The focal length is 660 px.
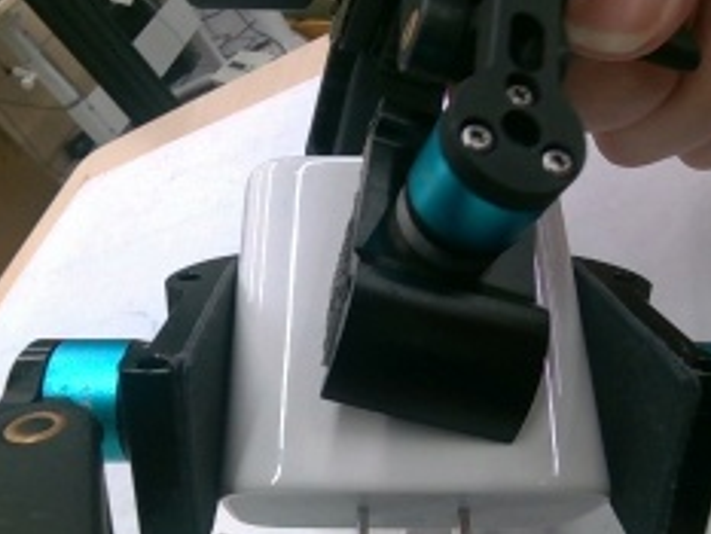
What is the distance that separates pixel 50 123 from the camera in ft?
8.825

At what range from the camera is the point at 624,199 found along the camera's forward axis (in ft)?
0.787

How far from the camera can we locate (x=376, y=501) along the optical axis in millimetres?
79

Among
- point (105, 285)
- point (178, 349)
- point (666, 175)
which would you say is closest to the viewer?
point (178, 349)

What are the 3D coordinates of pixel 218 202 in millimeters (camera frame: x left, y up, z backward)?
(84, 39, -406)

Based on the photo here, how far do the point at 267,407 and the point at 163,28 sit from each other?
277.5cm

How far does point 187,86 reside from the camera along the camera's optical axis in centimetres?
259.0

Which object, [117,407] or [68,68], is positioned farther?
[68,68]

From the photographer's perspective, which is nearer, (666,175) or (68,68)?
(666,175)

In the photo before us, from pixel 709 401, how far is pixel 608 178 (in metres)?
0.197

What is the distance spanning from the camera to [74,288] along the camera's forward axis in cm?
43.1

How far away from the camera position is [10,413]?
0.066 m

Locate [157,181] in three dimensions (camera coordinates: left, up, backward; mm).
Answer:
(145, 62, -485)

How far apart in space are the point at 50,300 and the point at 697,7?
41.3cm

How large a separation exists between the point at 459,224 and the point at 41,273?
18.50 inches

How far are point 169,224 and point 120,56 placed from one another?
111.3 cm

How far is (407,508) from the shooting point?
0.081 m

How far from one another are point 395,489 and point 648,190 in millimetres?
195

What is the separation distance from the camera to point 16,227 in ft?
8.109

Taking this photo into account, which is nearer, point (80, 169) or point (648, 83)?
point (648, 83)

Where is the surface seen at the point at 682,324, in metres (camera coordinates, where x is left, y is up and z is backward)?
(-0.095, -0.017, -0.194)

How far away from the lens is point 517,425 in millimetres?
78

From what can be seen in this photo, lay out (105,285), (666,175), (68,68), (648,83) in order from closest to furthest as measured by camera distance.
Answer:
(648,83), (666,175), (105,285), (68,68)
